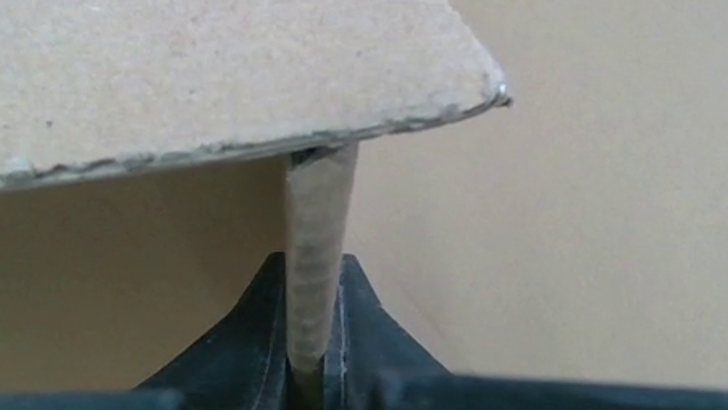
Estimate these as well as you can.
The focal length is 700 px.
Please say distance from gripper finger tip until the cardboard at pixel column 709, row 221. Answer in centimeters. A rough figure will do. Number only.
24

